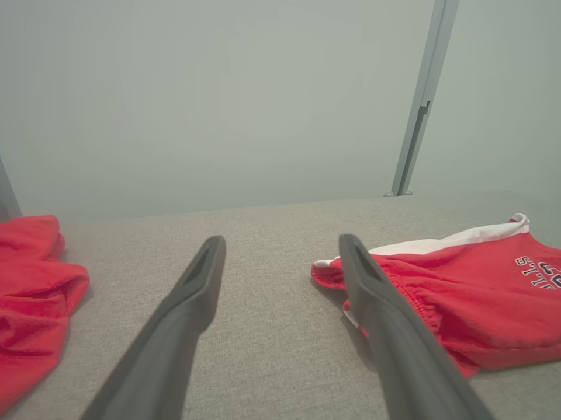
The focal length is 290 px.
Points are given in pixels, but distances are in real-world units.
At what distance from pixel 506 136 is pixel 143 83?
1.02 metres

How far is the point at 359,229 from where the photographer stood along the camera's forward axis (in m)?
0.38

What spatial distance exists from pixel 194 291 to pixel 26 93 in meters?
0.70

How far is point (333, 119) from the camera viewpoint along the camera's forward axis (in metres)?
0.72

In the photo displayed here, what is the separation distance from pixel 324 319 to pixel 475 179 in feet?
3.10

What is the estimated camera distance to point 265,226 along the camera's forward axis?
382 millimetres

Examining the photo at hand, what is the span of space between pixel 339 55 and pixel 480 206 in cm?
44.1

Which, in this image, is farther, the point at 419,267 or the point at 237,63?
the point at 237,63

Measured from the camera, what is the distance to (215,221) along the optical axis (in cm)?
39.7

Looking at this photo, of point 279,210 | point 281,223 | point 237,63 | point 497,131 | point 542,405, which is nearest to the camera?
point 542,405

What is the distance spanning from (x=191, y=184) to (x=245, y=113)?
8.29 inches

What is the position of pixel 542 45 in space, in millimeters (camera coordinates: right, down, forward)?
(728, -463, 767)

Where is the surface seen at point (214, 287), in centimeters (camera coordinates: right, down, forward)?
(-2.0, 2.3, 8.5)

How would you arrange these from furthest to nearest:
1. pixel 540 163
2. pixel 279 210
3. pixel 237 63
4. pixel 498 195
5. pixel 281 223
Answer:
pixel 540 163 > pixel 237 63 > pixel 498 195 > pixel 279 210 > pixel 281 223

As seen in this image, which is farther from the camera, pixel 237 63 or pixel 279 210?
pixel 237 63

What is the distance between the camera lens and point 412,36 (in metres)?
0.68

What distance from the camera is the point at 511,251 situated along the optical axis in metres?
0.30

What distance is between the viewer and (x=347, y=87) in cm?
69.5

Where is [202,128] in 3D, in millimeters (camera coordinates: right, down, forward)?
(-174, -183, 655)

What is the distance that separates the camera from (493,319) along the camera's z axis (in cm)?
18.6

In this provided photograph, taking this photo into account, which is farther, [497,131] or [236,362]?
[497,131]

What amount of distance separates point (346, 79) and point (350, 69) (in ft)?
0.08

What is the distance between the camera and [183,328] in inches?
2.66
